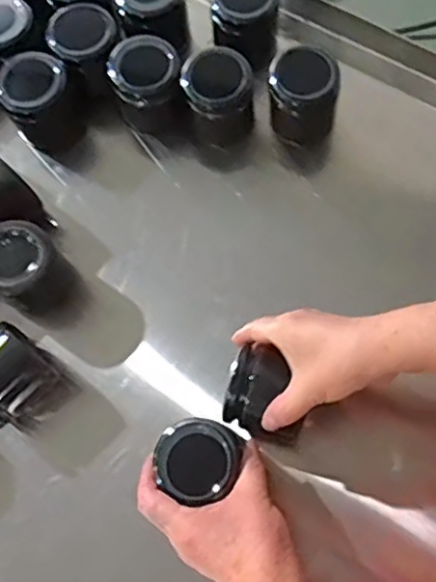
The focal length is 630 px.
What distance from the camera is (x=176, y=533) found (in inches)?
17.73

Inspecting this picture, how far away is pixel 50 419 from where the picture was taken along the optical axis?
1.833ft

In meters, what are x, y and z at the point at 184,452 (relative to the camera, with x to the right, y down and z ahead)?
(-0.025, 0.122, 0.480)

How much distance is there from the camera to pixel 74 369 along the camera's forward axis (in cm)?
56.9

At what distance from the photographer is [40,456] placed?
554 mm

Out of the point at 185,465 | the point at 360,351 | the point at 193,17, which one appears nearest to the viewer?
the point at 360,351

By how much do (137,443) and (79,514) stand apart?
7.4 cm

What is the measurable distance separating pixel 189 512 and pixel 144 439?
0.119 meters

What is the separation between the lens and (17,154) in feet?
2.086

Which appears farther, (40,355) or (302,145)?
(302,145)

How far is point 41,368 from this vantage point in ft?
1.844

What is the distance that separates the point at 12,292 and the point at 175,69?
0.805 ft

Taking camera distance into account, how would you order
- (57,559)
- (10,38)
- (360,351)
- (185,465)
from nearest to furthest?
(360,351)
(185,465)
(57,559)
(10,38)

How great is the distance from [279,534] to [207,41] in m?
0.497

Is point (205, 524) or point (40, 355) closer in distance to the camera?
point (205, 524)

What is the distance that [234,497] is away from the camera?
1.490 ft

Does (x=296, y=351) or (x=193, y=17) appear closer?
(x=296, y=351)

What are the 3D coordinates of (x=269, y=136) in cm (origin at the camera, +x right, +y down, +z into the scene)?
(5.4, -15.8, 64.5)

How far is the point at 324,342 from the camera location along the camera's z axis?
447 mm

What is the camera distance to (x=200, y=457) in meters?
0.478

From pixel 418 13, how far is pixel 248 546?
1583mm

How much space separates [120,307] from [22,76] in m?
0.224

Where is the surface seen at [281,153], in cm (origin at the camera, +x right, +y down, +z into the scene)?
(6.7, -14.3, 65.6)
